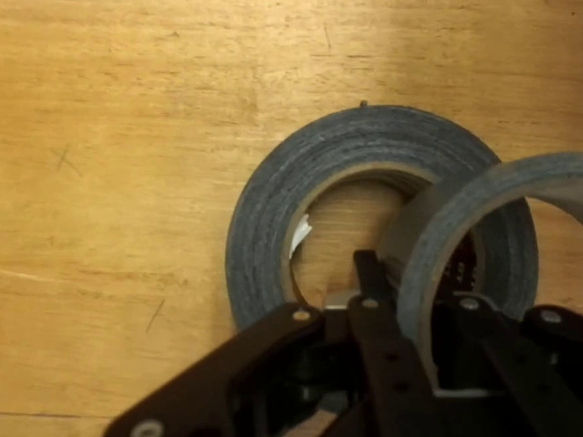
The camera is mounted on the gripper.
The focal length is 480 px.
Input: Is the black roll at pixel (x=254, y=244) less than 20 inches out from the lens?
Output: yes
Input: Is pixel (x=366, y=356) less than 2 inches out from the lens?
Output: no
Input: Is pixel (x=37, y=290) less than 20 inches out from the lens?
Output: yes
